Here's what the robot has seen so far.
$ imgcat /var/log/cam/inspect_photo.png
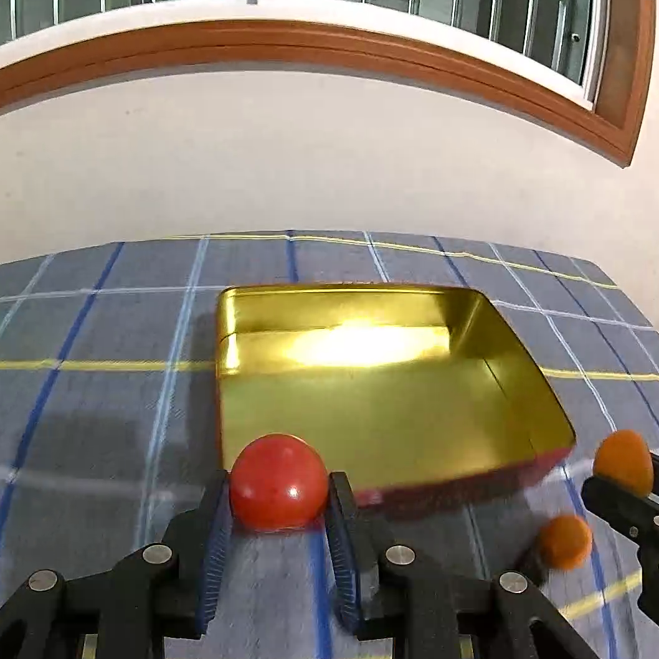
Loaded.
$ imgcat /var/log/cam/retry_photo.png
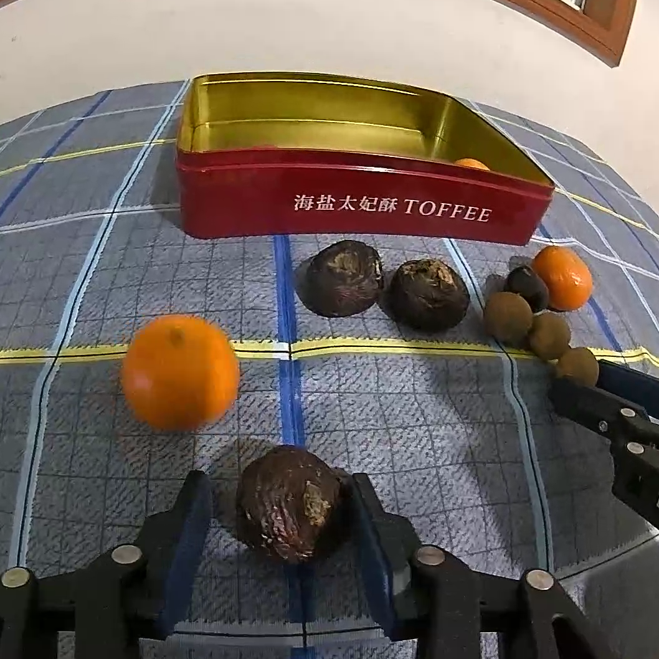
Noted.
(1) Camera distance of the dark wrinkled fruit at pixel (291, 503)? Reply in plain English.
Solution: Relative to the camera, the dark wrinkled fruit at pixel (291, 503) sits at a depth of 10.2 centimeters.
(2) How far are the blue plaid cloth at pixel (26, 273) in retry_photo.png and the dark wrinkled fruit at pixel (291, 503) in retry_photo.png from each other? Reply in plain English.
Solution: The distance from the blue plaid cloth at pixel (26, 273) in retry_photo.png to the dark wrinkled fruit at pixel (291, 503) in retry_photo.png is 19.1 centimeters.
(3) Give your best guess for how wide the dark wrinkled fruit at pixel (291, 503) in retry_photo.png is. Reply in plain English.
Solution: The real width of the dark wrinkled fruit at pixel (291, 503) in retry_photo.png is roughly 3.2 centimeters.
